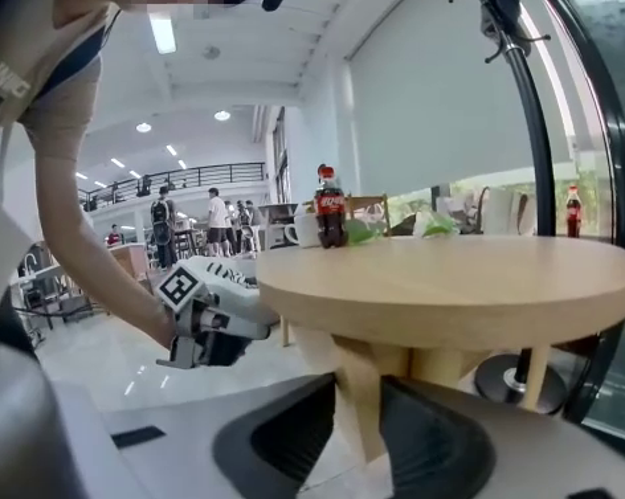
Q1. Calculate the distance from pixel (476, 328) to pixel (266, 358). (in cm) A rough figure will do.
A1. ~94 cm.

Q2. Do you think pixel (211, 393) or pixel (266, 358) is closer to the camera?
A2. Pixel (211, 393).

Q3. What is the Euclidean distance between pixel (352, 160) and pixel (350, 201) (cm)? A rough figure will do.
A3. ~121 cm.

Q4. What's the depth to pixel (476, 328) (cm)? A rough figure will do.
A4. ~4 cm.

Q5. Order pixel (352, 160) and pixel (526, 172) by distance to the camera: which is closest?
A5. Pixel (526, 172).

Q6. Which is closer to where the photo was taken from, pixel (350, 201) or pixel (538, 229)?
A6. Pixel (538, 229).

Q7. What distance separates pixel (526, 172) from pixel (538, 229) (cm)? A rough figure will do.
A7. ~63 cm.

